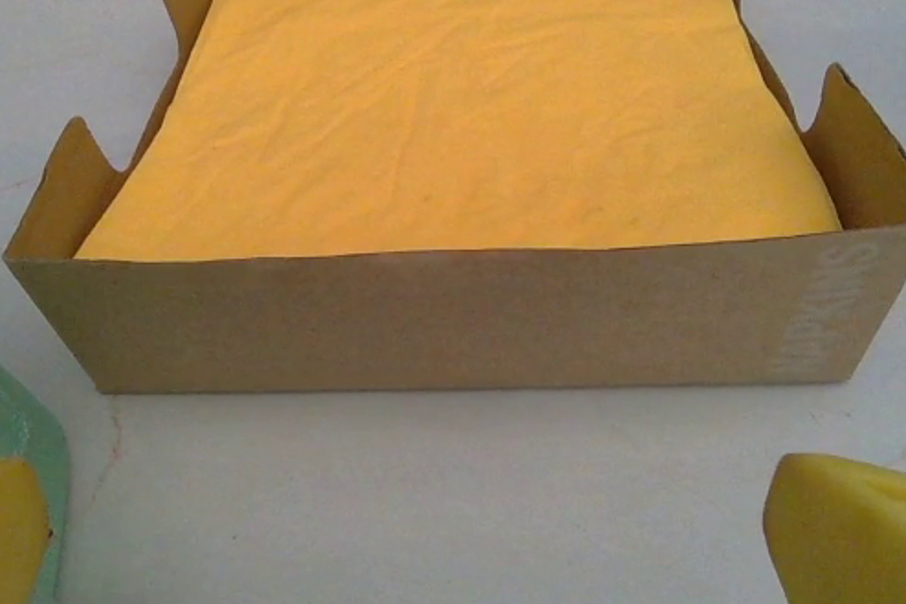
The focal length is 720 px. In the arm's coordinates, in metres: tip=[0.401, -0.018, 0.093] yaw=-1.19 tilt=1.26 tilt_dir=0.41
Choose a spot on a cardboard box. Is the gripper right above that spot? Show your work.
Cardboard box: pixel (481, 316)
Spot straight below the gripper: below the picture
Gap right in the picture: about 0.015 m
Gap up in the picture: about 0.064 m
Picture right, in the arm's axes = (cos(yaw), sin(yaw)) = (cos(-1.19), sin(-1.19)) = (0.372, -0.928)
Picture up, in the arm's axes = (-sin(yaw), cos(yaw)) = (0.928, 0.372)
Move = gap right * picture right + gap up * picture up = 0.015 * (0.372, -0.928) + 0.064 * (0.928, 0.372) = (0.065, 0.010) m
Goal = tip + move = (0.401, -0.018) + (0.065, 0.010) = (0.466, -0.008) m
Length of the move = sqrt(0.065^2 + 0.010^2) = 0.066 m
Lined up (within 0.02 m)? 0.066 >= 0.02, so no
